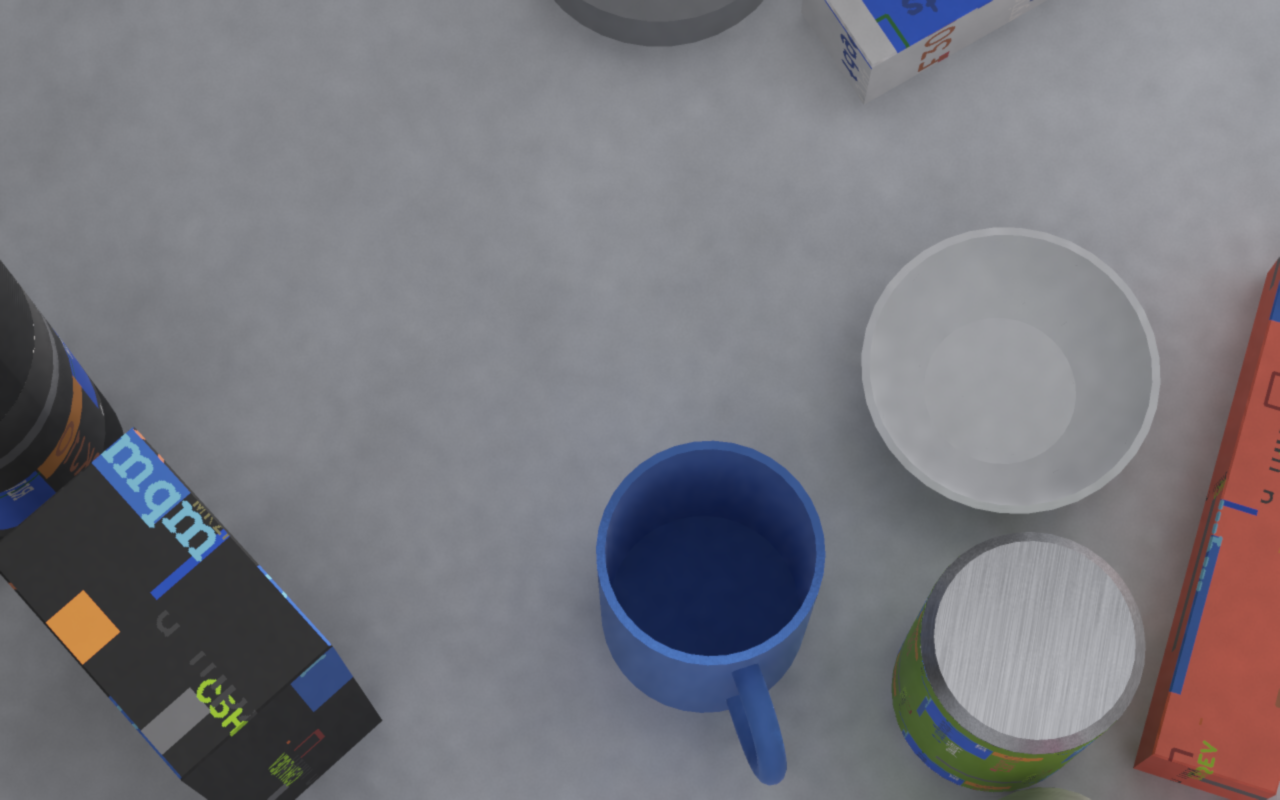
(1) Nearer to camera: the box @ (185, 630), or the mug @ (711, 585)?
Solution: The box.
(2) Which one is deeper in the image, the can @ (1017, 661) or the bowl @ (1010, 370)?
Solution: The bowl.
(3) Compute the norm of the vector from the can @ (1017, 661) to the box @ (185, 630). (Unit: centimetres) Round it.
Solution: 27 cm.
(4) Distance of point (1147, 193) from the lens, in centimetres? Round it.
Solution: 98 cm.
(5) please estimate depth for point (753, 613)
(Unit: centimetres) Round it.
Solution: 93 cm.
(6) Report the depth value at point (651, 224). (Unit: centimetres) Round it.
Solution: 98 cm.
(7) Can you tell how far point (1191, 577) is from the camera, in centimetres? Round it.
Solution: 92 cm.
